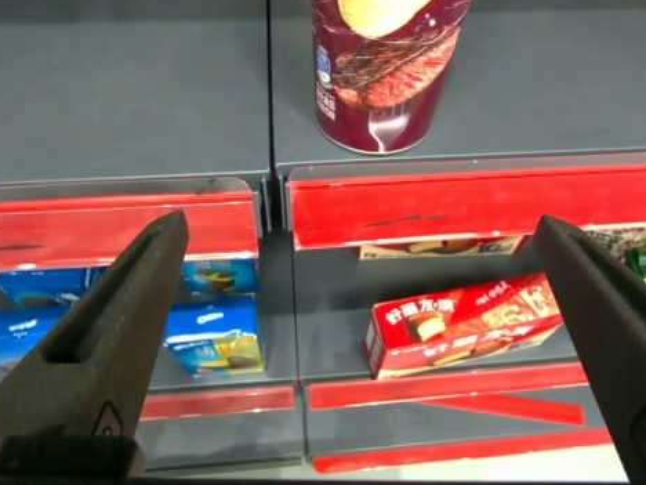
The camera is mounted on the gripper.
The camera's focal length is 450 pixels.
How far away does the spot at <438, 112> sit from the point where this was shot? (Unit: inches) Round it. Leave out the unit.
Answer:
11
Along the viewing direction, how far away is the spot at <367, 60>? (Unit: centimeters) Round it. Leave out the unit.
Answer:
21
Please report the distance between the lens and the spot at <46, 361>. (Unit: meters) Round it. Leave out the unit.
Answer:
0.08
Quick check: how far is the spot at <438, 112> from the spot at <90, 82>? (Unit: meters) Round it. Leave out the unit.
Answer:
0.22
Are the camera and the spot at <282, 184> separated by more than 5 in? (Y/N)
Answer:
Y
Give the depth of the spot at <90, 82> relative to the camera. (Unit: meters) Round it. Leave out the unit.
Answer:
0.28
